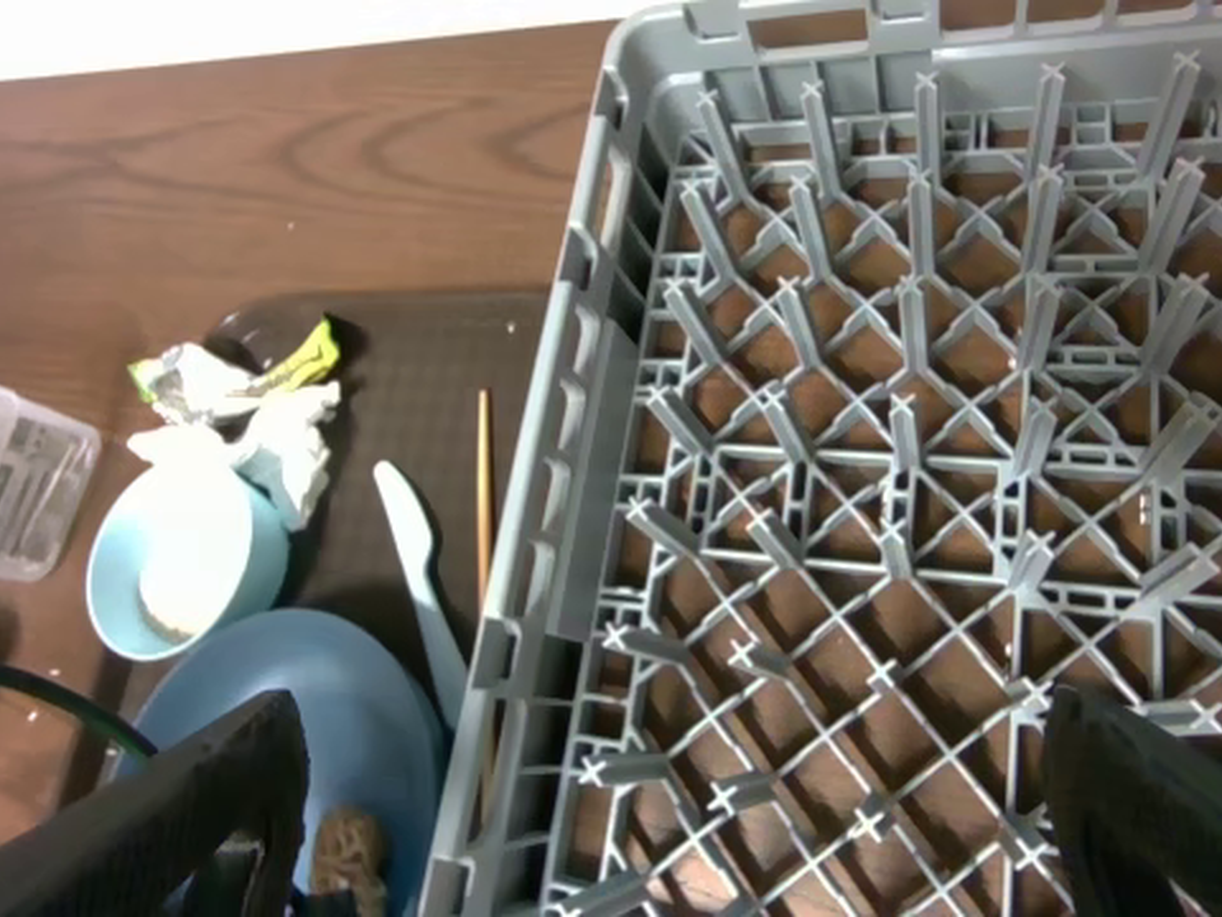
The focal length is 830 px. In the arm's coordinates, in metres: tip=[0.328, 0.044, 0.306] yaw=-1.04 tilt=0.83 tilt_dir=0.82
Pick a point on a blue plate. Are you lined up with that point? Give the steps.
Blue plate: pixel (299, 650)
Spot straight below the gripper: (884, 764)
Offset right in the picture ≈ -0.301 m
Offset up in the picture ≈ 0.054 m
Picture right, in the arm's axes = (cos(yaw), sin(yaw)) = (cos(-1.04), sin(-1.04)) = (0.506, -0.862)
Picture up, in the arm's axes = (-sin(yaw), cos(yaw)) = (0.862, 0.506)
Move = offset right × picture right + offset up × picture up = -0.301 × (0.506, -0.862) + 0.054 × (0.862, 0.506) = (-0.106, 0.287) m
Target = tip + move = (0.328, 0.044) + (-0.106, 0.287) = (0.222, 0.331) m
Distance to move = √((-0.106)² + 0.287²) = 0.306 m
Lined up (within 0.02 m)? 0.306 ≥ 0.02, so no
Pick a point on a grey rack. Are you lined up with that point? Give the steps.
Grey rack: pixel (1113, 396)
Spot straight below the gripper: (884, 764)
Offset right in the picture ≈ 0.117 m
Offset up in the picture ≈ 0.161 m
Picture right, in the arm's axes = (cos(yaw), sin(yaw)) = (cos(-1.04), sin(-1.04)) = (0.506, -0.862)
Picture up, in the arm's axes = (-sin(yaw), cos(yaw)) = (0.862, 0.506)
Move = offset right × picture right + offset up × picture up = 0.117 × (0.506, -0.862) + 0.161 × (0.862, 0.506) = (0.198, -0.019) m
Target = tip + move = (0.328, 0.044) + (0.198, -0.019) = (0.526, 0.025) m
Distance to move = √(0.198² + (-0.019)²) = 0.199 m
Lined up (within 0.02 m)? 0.199 ≥ 0.02, so no
